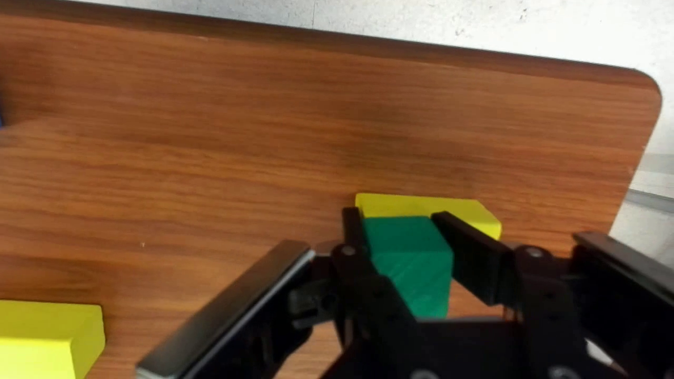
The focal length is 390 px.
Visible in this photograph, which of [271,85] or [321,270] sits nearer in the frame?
[321,270]

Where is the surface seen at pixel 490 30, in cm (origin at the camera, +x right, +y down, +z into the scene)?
(31.6, -32.6, 78.8)

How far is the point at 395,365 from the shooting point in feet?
0.240

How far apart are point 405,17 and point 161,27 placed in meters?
0.715

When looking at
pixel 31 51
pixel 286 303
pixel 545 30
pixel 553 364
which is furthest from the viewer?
pixel 545 30

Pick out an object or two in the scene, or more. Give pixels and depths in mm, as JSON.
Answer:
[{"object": "yellow block", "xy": [421, 205], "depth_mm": 183}, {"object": "green cube", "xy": [416, 279], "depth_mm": 142}]

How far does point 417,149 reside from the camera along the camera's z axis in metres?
0.183

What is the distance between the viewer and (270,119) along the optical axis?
0.581 feet

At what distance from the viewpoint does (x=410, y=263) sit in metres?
0.140

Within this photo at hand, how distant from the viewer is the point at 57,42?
16.4cm

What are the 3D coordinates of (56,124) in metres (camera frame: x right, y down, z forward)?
(-0.127, -0.030, 0.176)

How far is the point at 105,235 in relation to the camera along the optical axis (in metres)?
0.197

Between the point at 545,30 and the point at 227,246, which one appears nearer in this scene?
the point at 227,246

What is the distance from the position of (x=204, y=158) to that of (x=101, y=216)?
0.062m

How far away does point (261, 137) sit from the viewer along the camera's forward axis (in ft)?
0.591

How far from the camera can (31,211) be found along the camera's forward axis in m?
0.191

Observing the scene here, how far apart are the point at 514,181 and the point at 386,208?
67 millimetres

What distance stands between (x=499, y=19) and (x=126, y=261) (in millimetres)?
826
